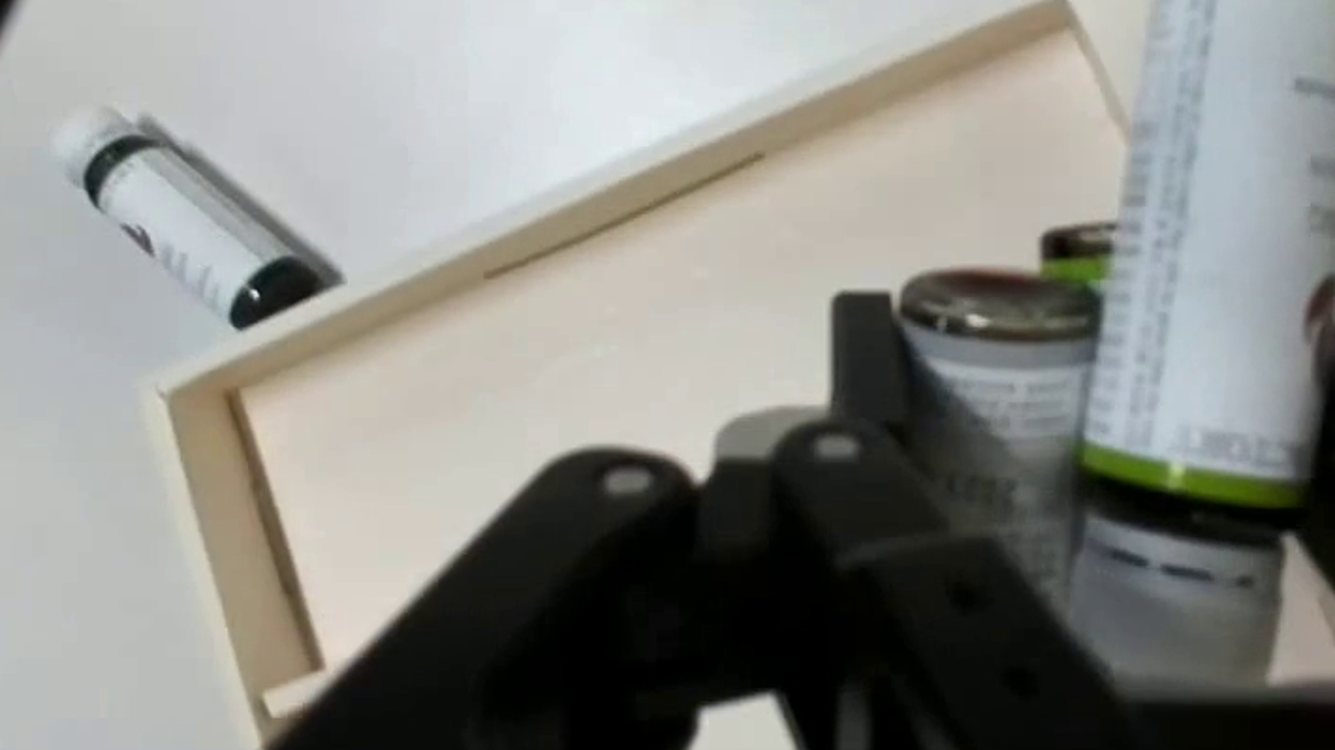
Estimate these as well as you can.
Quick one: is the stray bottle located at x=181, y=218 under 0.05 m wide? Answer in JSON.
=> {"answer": true}
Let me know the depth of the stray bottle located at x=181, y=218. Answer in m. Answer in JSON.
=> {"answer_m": 0.37}
